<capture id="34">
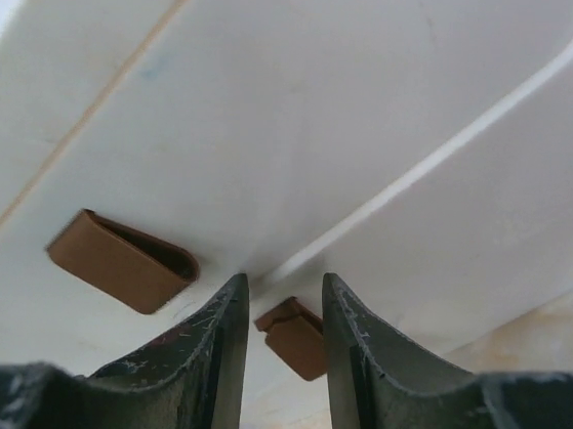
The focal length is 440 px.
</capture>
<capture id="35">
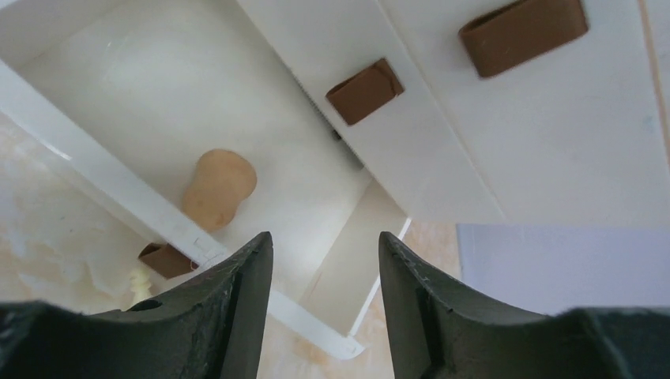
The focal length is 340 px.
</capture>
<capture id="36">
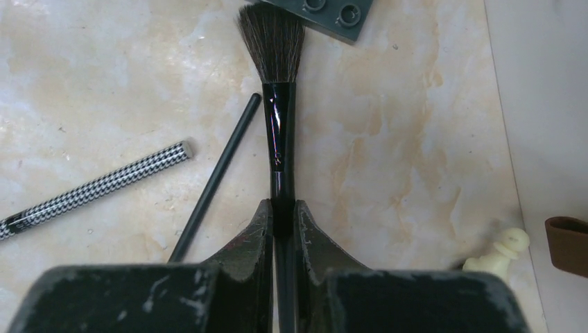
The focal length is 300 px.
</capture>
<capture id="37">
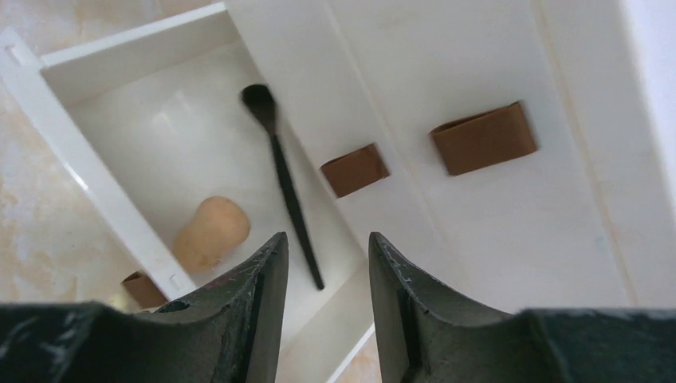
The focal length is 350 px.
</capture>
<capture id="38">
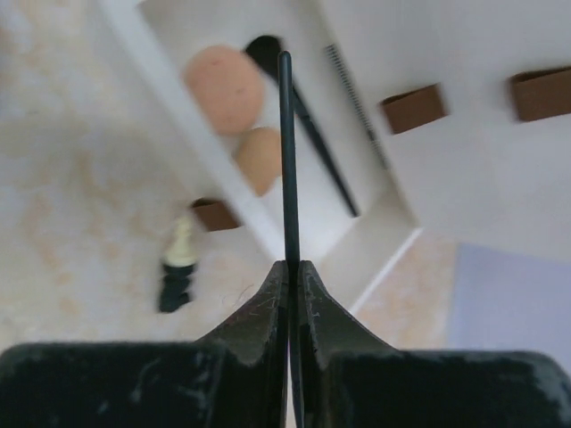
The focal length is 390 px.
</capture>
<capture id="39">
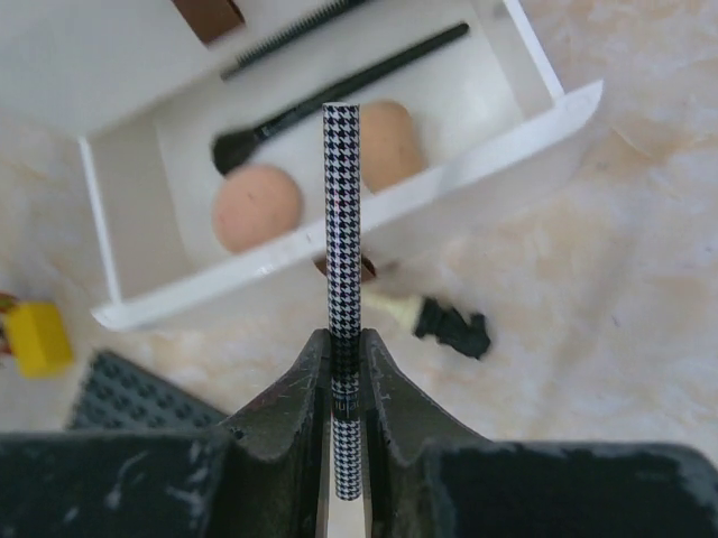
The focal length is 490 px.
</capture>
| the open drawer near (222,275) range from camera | 23.7 cm |
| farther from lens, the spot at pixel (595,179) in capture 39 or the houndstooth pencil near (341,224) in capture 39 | the spot at pixel (595,179) in capture 39 |
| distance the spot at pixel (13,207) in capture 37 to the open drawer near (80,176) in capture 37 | 8.3 cm |
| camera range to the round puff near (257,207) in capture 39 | 29.4 cm |
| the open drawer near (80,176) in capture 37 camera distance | 15.7 cm |
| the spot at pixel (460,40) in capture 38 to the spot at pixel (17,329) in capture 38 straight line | 29.4 cm |
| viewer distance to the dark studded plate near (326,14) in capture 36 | 12.9 cm |
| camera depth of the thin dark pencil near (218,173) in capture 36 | 14.8 cm |
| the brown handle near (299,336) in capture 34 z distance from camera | 16.4 cm |
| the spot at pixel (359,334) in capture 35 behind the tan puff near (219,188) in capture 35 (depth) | 13.2 cm |
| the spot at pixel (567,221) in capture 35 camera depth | 18.4 cm |
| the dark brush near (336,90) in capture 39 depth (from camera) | 29.6 cm |
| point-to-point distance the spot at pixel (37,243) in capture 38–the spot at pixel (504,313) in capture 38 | 50.4 cm |
